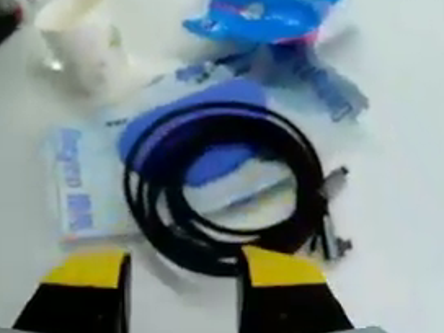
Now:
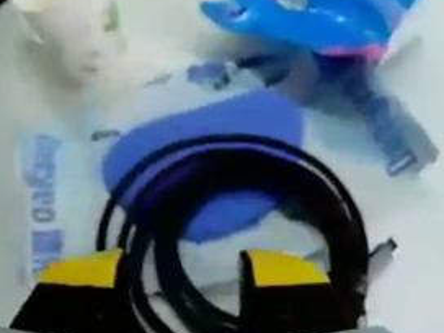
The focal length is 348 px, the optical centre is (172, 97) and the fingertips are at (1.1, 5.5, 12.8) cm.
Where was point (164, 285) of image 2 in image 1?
[176, 218]
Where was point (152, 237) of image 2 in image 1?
[162, 188]
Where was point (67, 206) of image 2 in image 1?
[90, 178]
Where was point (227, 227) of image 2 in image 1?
[219, 171]
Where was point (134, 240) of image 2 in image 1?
[148, 193]
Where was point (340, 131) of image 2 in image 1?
[293, 97]
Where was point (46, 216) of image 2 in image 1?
[76, 183]
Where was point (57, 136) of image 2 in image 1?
[77, 128]
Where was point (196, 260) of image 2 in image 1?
[198, 197]
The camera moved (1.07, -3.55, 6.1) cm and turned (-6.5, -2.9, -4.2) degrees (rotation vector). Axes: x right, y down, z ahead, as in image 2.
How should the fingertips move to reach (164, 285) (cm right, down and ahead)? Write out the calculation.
Same point in image 1: (176, 218)
Lens distortion: too large to triangulate
Estimated depth ≈ 12.9 cm
Right of the camera ≈ -0.4 cm
Down from the camera ≈ 7.8 cm
From the fingertips = (right, down, depth) - fingertips = (-0.4, 7.8, 12.9) - (1.1, 5.5, 12.8) = (-1.5, 2.3, 0.1) cm
Would the fingertips close on that exact spot? no
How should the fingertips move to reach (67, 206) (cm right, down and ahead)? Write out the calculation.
Same point in image 1: (90, 178)
Lens distortion: too large to triangulate
Estimated depth ≈ 17.3 cm
Right of the camera ≈ -5.6 cm
Down from the camera ≈ 5.8 cm
From the fingertips = (right, down, depth) - fingertips = (-5.6, 5.8, 17.3) - (1.1, 5.5, 12.8) = (-6.7, 0.3, 4.5) cm
Would the fingertips close on that exact spot? no
